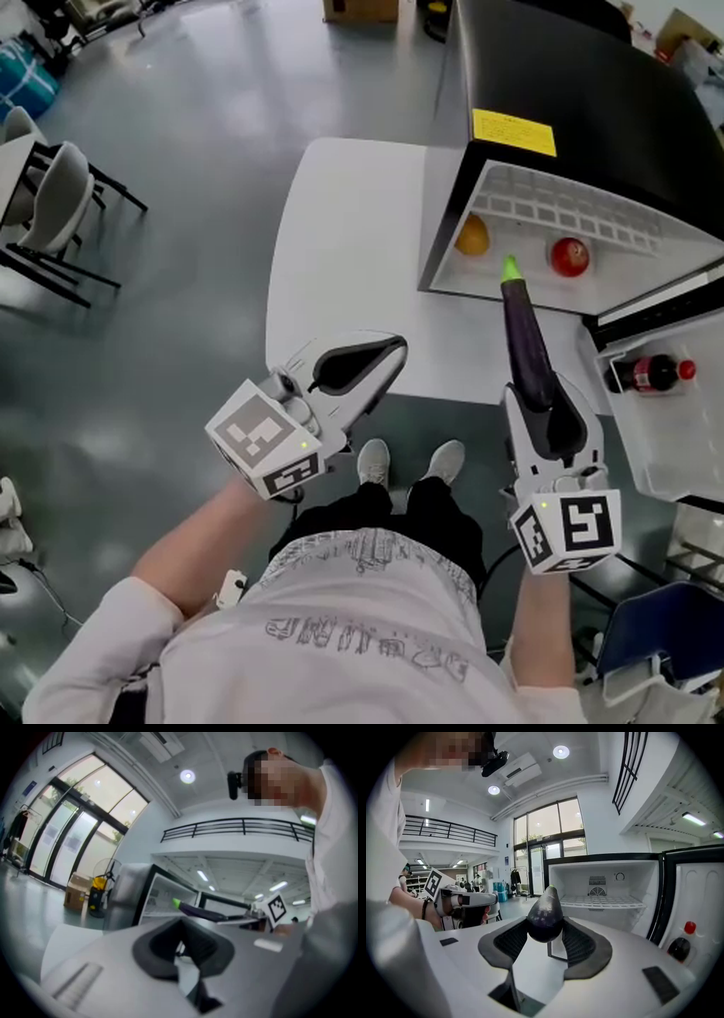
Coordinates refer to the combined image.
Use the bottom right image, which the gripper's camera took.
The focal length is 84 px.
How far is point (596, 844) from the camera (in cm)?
246.5
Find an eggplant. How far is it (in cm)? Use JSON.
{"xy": [545, 915], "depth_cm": 8.3}
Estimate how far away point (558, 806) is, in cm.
314.3
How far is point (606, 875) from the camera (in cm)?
37.7
